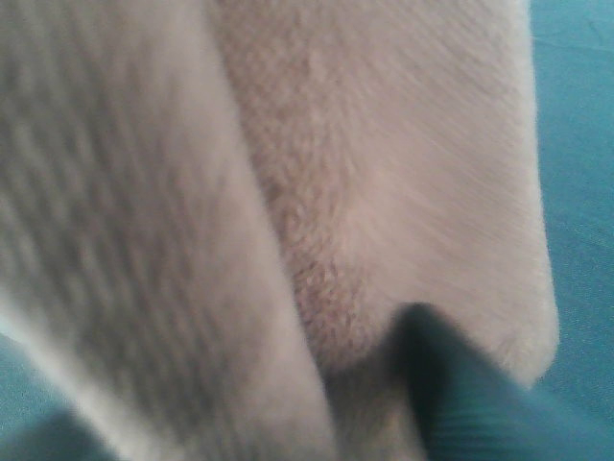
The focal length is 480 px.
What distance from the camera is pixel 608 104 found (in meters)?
0.475

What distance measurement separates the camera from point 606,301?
1.116 ft

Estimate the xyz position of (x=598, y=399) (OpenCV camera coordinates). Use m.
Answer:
(0.179, 0.114, 0.298)

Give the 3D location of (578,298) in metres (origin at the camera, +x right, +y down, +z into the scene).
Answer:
(0.192, 0.060, 0.343)

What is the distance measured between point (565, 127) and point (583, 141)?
0.076 feet

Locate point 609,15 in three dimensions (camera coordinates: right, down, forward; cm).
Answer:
(36.3, -23.7, 58.0)

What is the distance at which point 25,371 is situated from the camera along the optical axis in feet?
1.234

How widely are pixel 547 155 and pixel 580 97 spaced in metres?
0.098

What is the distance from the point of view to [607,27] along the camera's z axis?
56.4cm

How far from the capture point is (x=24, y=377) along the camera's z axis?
372 millimetres

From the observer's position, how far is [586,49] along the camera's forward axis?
1.768 ft

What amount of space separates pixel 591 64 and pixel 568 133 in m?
0.122

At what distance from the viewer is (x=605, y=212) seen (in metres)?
0.390

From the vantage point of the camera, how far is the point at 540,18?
0.589 metres

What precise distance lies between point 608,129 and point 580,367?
0.822ft

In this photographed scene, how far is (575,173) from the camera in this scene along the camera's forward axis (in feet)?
1.380

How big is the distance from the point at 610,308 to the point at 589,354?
42mm
